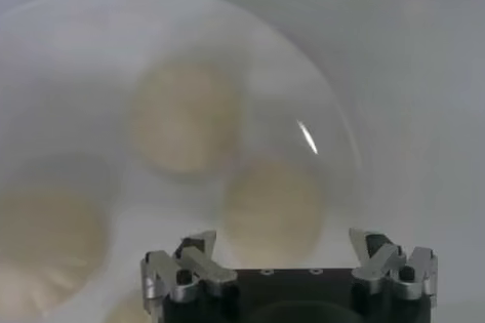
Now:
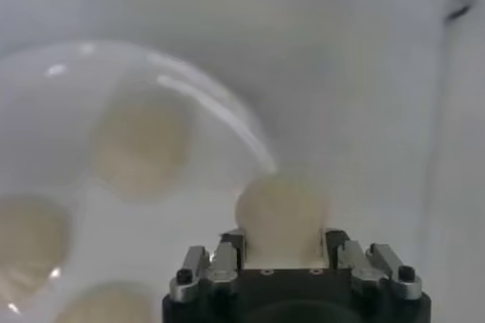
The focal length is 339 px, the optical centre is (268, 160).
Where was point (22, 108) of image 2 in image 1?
[49, 69]
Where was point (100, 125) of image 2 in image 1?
[142, 90]
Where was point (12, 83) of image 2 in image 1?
[37, 38]
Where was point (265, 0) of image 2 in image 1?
out of view
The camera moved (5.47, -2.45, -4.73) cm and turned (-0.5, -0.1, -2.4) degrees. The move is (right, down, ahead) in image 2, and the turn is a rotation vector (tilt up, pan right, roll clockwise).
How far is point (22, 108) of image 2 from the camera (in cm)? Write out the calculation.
Same point in image 1: (49, 69)
Lens distortion: small
Corrected for the turn = (49, 69) rotated by (0.5, 0.1, 2.4) degrees = (53, 57)
Disparity in y = 57 - 108 = -51 px
Pixels from centre = 57 - 160 = -103 px
Depth = (focal length · move down - pixels from centre · move ahead) / disparity = (339 · (-2.45) - (-103) · (-4.73)) / (-51) = (-830.55 - 487.19) / (-51) = -1317.74 / (-51) = 25.8 cm
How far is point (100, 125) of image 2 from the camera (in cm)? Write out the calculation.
Same point in image 1: (142, 90)
Lens distortion: small
Corrected for the turn = (142, 90) rotated by (0.5, 0.1, 2.4) degrees = (146, 82)
Disparity in x = 146 - 100 = 46 px
Pixels from centre = 146 - 268 = -122 px
Depth = (focal length · move right - pixels from centre · move ahead) / disparity = (339 · 5.47 - (-122) · (-4.73)) / 46 = (1854.33 - 577.06) / 46 = 1277.27 / 46 = 27.8 cm
